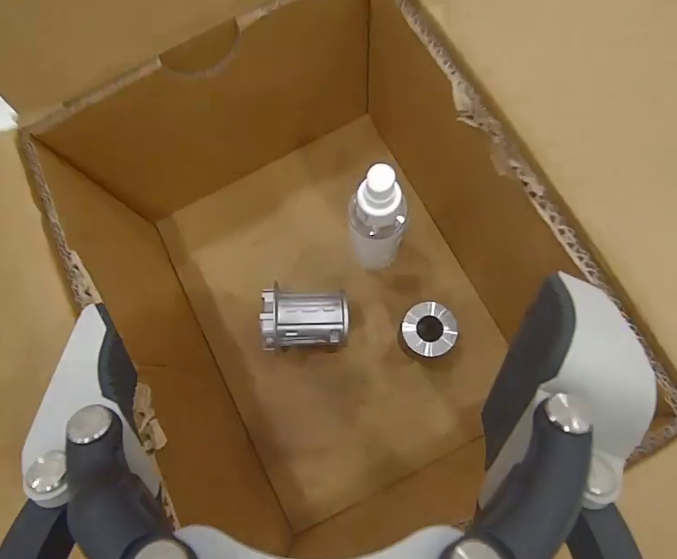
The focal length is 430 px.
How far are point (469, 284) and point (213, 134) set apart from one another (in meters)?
0.231

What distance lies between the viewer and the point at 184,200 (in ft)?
1.203

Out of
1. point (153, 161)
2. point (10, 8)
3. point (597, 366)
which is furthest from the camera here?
point (153, 161)

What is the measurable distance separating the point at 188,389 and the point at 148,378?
0.148ft

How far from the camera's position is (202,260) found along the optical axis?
14.40 inches

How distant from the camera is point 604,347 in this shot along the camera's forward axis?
0.080 m

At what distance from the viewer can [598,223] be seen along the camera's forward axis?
19.9 centimetres

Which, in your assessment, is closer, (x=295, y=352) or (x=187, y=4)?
(x=187, y=4)

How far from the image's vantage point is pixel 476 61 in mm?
218

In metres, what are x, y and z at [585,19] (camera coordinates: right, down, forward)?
(0.130, -0.136, 0.211)

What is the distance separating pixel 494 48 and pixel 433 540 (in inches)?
9.14

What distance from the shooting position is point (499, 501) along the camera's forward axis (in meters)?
0.069

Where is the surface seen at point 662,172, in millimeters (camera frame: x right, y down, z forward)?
(155, -50, 196)

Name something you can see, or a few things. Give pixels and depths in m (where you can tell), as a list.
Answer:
- ribbed metal cylinder [306, 319]: 0.312 m
- short round metal collet [429, 328]: 0.315 m
- small clear spray bottle [377, 225]

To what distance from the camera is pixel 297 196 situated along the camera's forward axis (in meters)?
0.369

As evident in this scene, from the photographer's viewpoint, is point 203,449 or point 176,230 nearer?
point 203,449

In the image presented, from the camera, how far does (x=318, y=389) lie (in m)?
0.341

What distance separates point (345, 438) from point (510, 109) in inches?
10.09
